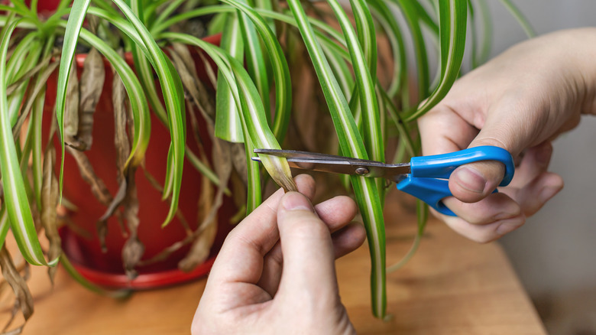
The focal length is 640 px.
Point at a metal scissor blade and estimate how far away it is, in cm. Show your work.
Pixel: (338, 164)
Opposite edges: (255, 152), (408, 172)
Apparent size = sqrt((408 - 255)^2 + (172 - 152)^2) = 154 px
Physical size: about 9.3 cm
Distance from the camera = focal length * physical size / apparent size = 640 * 9.3 / 154 = 38.6 cm
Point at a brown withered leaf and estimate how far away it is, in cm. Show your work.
Pixel: (216, 157)
Opposite edges: (186, 46), (205, 258)
Apparent size = sqrt((205 - 186)^2 + (258 - 46)^2) = 213 px
Physical size: about 15.1 cm
Distance from the camera = focal length * physical size / apparent size = 640 * 15.1 / 213 = 45.4 cm
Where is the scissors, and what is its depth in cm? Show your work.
Pixel: (403, 175)
Opposite edges: (254, 159), (511, 175)
Apparent size = sqrt((511 - 254)^2 + (175 - 159)^2) = 257 px
Physical size: about 15.7 cm
Distance from the camera = focal length * physical size / apparent size = 640 * 15.7 / 257 = 39.1 cm
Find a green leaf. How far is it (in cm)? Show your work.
Pixel: (247, 118)
Opposite edges: (191, 36), (287, 189)
Apparent size = sqrt((287 - 191)^2 + (189 - 36)^2) = 181 px
Physical size: about 11.1 cm
Distance from the camera = focal length * physical size / apparent size = 640 * 11.1 / 181 = 39.2 cm
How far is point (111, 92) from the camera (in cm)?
43.1
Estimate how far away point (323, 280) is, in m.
0.34
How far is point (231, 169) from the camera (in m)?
0.46
